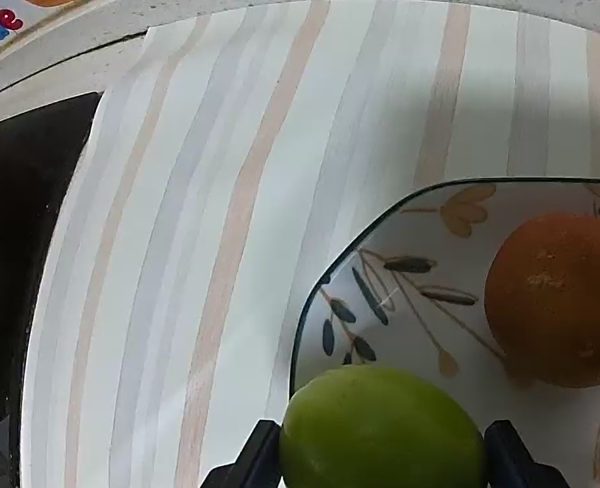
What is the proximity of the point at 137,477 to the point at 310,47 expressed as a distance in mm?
244

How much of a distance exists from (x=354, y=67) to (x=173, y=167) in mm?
108

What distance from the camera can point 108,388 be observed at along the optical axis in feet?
0.630

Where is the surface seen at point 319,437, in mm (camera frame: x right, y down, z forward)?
(3, 45, 88)

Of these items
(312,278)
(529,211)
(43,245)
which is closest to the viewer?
(529,211)

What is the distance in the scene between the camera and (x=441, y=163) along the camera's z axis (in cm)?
17.1

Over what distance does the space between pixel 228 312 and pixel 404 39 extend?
0.543 feet

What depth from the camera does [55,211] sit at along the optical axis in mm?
244

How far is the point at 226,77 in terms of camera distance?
22.6cm

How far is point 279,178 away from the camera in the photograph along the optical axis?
7.58 inches

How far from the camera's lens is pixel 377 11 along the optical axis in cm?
21.0

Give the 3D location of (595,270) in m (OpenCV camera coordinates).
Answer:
(0.076, 0.004, 0.087)

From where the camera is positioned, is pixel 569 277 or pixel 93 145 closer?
pixel 569 277

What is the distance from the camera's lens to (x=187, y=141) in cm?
21.9

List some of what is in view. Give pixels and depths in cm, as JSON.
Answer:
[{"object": "green round fruit", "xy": [379, 459], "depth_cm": 8.0}]

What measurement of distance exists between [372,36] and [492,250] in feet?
0.455

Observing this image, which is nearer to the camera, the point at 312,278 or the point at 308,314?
the point at 308,314

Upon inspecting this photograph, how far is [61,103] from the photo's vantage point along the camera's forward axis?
282mm
